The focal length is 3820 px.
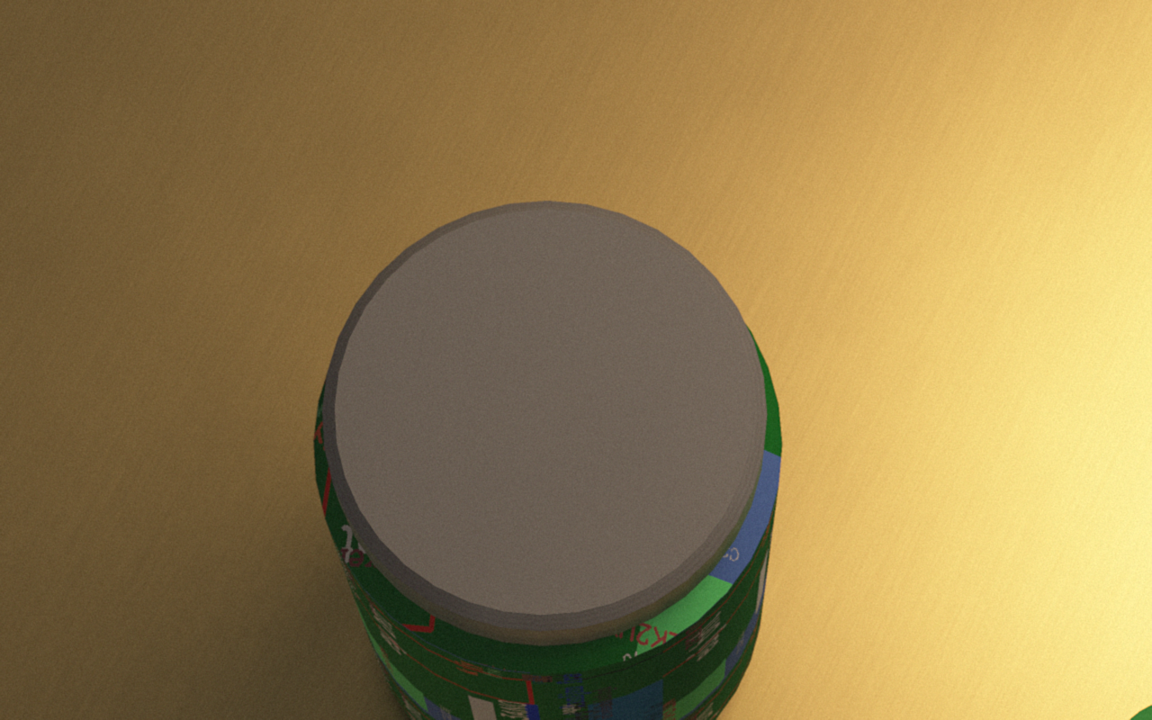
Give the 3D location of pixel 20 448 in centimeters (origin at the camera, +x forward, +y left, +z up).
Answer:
(70.4, 10.2, -1.6)

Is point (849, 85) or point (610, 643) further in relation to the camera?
point (849, 85)

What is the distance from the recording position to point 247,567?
697 millimetres

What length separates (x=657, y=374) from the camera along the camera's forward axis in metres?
0.565

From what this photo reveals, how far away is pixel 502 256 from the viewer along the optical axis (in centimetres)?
57.1

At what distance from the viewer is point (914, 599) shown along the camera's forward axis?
69.3 centimetres

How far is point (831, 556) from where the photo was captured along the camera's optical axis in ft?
2.282

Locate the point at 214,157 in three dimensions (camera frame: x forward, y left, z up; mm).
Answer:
(718, 68, 38)

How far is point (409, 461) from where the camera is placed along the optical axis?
1.846ft

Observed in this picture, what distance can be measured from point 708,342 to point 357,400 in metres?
0.053

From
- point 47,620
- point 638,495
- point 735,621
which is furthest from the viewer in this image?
point 47,620

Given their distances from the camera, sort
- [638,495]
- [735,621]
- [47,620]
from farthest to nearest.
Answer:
[47,620] > [735,621] > [638,495]

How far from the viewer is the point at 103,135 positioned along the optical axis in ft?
2.362

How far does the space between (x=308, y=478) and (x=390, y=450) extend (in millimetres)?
140

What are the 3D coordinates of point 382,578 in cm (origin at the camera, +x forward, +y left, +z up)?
(57.6, 2.9, -3.3)

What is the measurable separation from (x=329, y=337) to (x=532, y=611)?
0.533 ft

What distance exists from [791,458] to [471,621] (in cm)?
15.2

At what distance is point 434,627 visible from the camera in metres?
0.574

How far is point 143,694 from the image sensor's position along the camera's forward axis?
0.691 m

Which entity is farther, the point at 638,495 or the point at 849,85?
the point at 849,85

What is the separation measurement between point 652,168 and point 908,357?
60mm

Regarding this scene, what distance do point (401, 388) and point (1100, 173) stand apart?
0.647 ft
